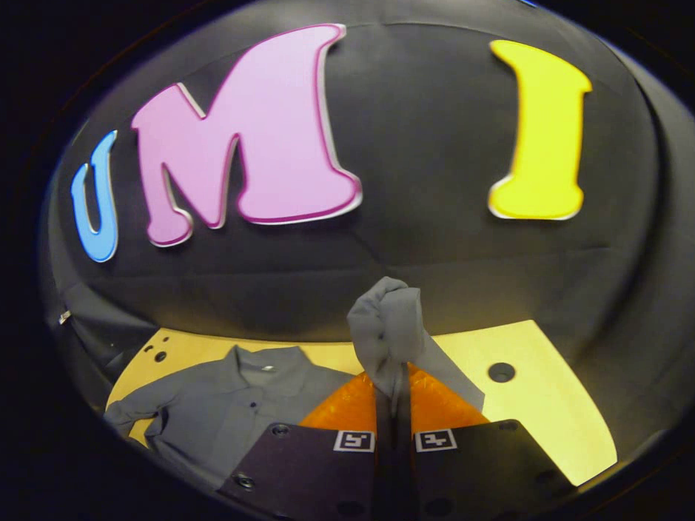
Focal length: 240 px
Prompt: What's the distance from my viewpoint to the spot at pixel x=329, y=114, in metres? Roughly is fine. Number only.
Response: 0.20

Prompt: What's the distance from my viewpoint to the spot at pixel x=255, y=163, in metres? Roughly is fine. Number only.
Response: 0.23

Prompt: What's the distance from my viewpoint to the spot at pixel x=494, y=223, in metres? Roughly is fine. Number only.
Response: 0.26

Prompt: What's the distance from my viewpoint to the spot at pixel x=228, y=303, in metres? Roughly is fine. Number only.
Response: 0.40

Prompt: What's the distance from my viewpoint to the spot at pixel x=361, y=405, in metres? Roughly is fine. Number only.
Response: 0.09

